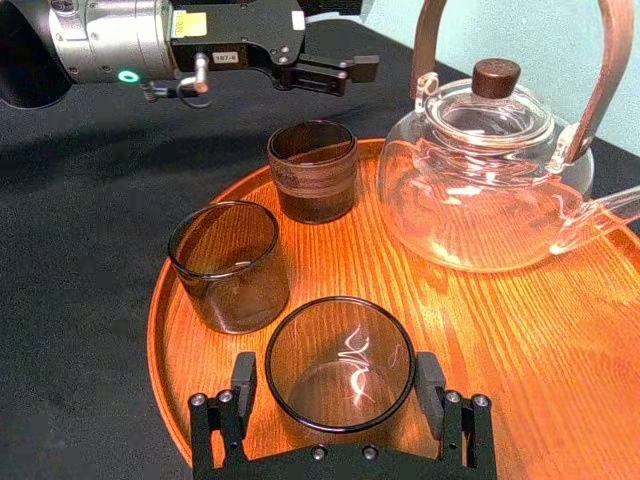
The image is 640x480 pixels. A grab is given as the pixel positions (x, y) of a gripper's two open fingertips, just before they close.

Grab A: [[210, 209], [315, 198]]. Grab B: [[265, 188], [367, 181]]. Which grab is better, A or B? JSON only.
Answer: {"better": "B", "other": "finger_hits_object"}

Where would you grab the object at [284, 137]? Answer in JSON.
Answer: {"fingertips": [[261, 179], [368, 167]]}

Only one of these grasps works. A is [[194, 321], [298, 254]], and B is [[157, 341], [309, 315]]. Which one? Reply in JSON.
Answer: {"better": "A", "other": "slips"}

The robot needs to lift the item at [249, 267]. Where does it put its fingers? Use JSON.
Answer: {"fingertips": [[166, 292], [299, 246]]}

